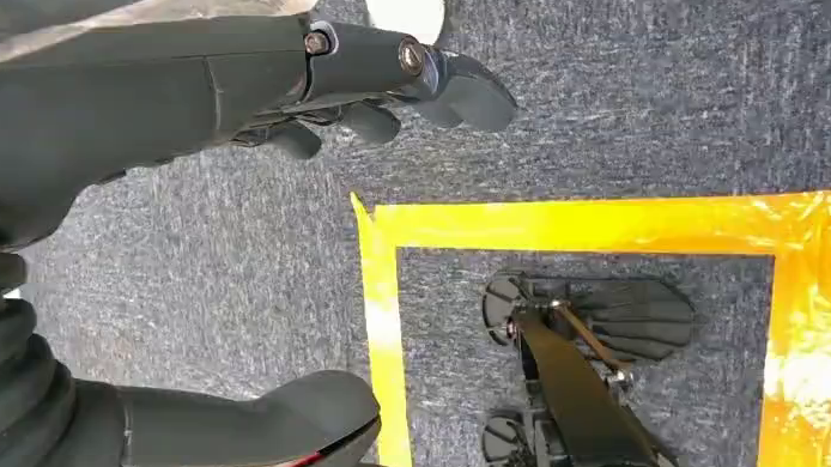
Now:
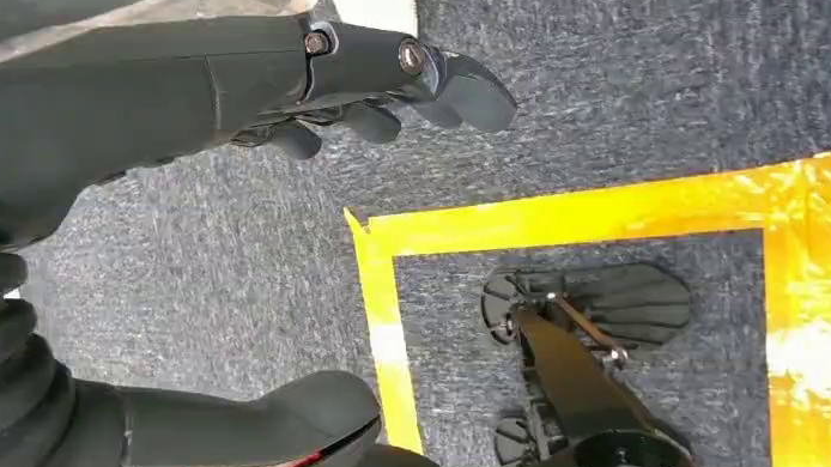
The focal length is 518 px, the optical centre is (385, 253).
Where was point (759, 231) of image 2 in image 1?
[771, 258]
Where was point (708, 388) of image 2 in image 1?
[701, 407]
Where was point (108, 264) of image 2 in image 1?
[104, 225]
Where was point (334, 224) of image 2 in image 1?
[339, 208]
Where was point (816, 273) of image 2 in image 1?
[822, 305]
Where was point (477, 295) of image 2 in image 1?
[479, 293]
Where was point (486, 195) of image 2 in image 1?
[498, 195]
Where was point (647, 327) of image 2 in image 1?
[647, 342]
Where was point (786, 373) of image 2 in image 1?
[780, 399]
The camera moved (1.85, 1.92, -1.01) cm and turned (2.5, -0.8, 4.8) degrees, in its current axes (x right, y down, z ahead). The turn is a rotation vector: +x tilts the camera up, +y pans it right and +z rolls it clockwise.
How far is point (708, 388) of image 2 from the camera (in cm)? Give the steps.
Same point in image 1: (701, 407)
Lens distortion: small
With the camera's turn undone = (701, 407) rotated by (-2.5, 0.8, -4.8) degrees = (728, 405)
Parallax in x = 728 - 708 = 20 px
Pixels from centre = 728 - 385 = 343 px
Depth = (focal length * move right - pixels from centre * move ahead) / parallax = (518 * 1.85 - 343 * (-1.01)) / 20 = (958.3 - (-346.43)) / 20 = 1304.73 / 20 = 65.2 cm
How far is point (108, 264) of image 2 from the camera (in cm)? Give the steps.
Same point in image 1: (104, 225)
Lens distortion: small
With the camera's turn undone = (104, 225) rotated by (-2.5, 0.8, -4.8) degrees = (113, 271)
Parallax in y = 271 - 264 = 7 px, too small to triangulate
Depth ~ 134.7 cm
